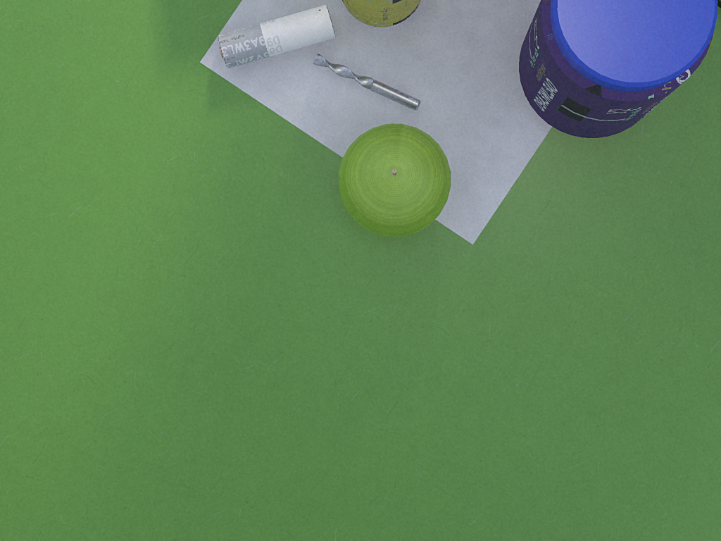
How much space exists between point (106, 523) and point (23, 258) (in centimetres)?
17.3

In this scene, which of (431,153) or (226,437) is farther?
(226,437)

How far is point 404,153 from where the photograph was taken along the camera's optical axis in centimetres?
68.2

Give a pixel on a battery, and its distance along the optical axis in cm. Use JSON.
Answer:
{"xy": [276, 36], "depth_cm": 72.8}

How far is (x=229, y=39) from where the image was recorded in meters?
0.730

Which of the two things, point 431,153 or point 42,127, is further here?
point 42,127

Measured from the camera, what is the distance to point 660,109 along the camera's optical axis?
0.739 meters

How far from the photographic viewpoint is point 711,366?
0.730 meters

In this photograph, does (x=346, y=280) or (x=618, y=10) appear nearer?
(x=618, y=10)

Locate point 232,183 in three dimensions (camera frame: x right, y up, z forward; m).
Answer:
(-0.081, 0.055, 0.746)

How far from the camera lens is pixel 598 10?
59.8 centimetres

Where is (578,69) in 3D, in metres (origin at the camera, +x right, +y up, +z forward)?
(0.111, 0.102, 0.606)

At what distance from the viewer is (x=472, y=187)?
0.740 m

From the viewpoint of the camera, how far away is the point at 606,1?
59.8 centimetres

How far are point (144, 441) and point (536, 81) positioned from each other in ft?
1.062

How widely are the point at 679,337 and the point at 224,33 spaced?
0.341 metres

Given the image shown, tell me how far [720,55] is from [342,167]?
249 mm

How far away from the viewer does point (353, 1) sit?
2.307 feet
